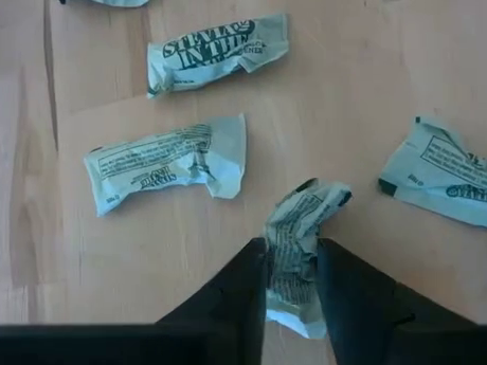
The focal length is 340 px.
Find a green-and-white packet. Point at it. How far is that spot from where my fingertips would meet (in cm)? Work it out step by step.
Where the fingertips would meet: pixel (293, 253), depth ≈ 11.0 cm
Green-and-white packet: pixel (233, 47), depth ≈ 11.6 cm
Ahead = object depth − fingertip depth = 11.6 − 11.0 = 0.6 cm
Right of the fingertips ≈ -2.0 cm
Down from the fingertips ≈ -6.9 cm
Distance = √(ahead² + right² + down²) = √(0.6² + (-2.0)² + (-6.9)²) = 7.2 cm
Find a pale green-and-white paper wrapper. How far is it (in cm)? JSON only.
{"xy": [311, 204], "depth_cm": 10.0}
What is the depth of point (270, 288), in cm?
10.2
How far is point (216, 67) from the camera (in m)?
0.12
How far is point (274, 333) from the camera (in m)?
0.11
